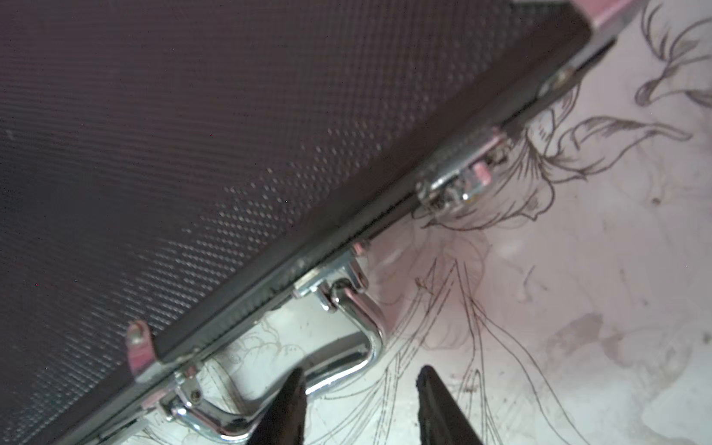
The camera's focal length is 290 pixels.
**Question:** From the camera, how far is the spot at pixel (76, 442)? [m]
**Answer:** It's roughly 0.115m from the lens.

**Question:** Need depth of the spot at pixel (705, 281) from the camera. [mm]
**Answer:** Maybe 92mm.

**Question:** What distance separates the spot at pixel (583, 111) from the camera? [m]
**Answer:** About 0.105m from the camera.

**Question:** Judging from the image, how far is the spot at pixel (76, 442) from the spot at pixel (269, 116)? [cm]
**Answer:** Straight line: 14.1cm.

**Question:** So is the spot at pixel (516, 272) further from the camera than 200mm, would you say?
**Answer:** no

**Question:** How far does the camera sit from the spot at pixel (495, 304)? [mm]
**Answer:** Approximately 113mm.

